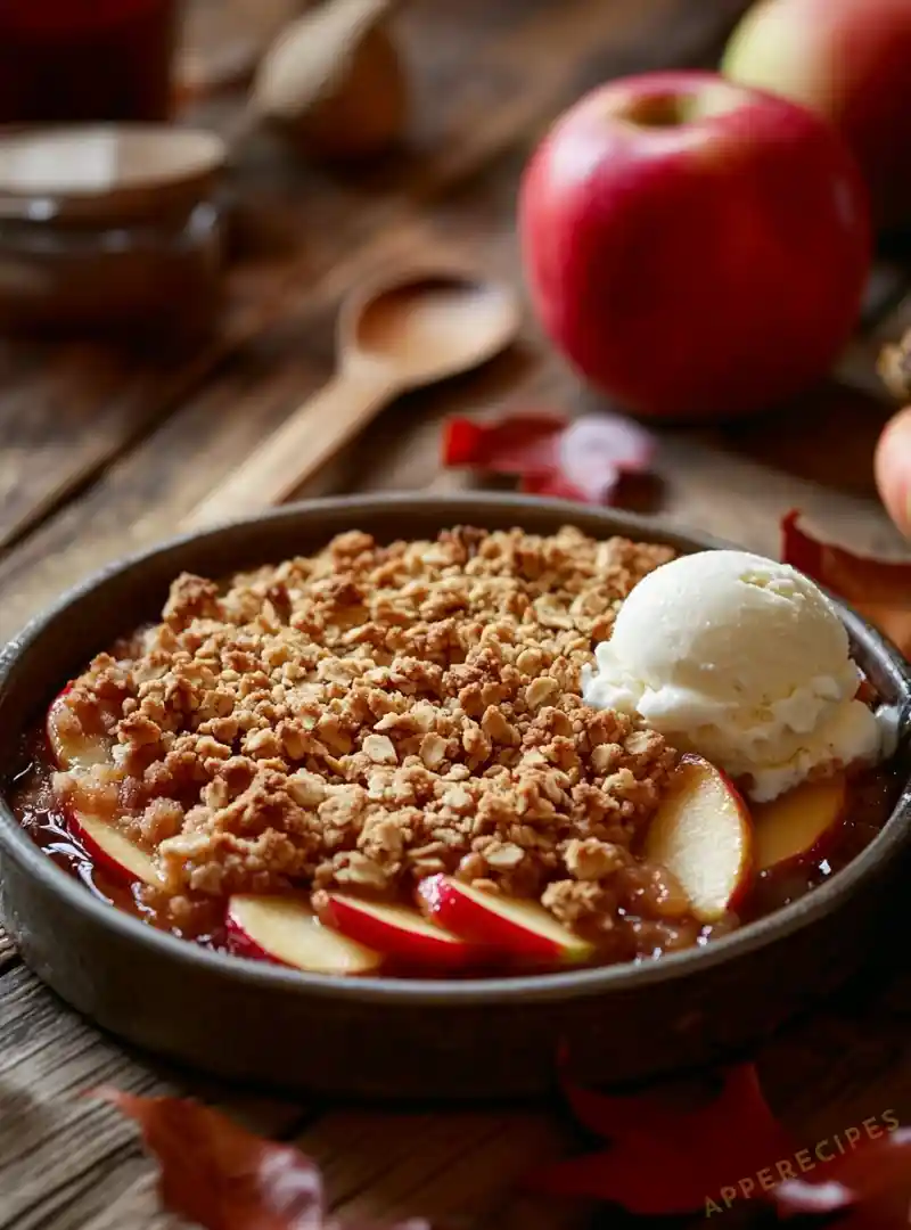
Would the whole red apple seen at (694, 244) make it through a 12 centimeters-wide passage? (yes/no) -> Yes.
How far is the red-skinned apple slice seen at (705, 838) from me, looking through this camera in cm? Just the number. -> 41.5
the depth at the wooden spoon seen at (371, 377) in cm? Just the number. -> 60.5
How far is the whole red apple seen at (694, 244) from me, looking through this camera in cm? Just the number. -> 57.2
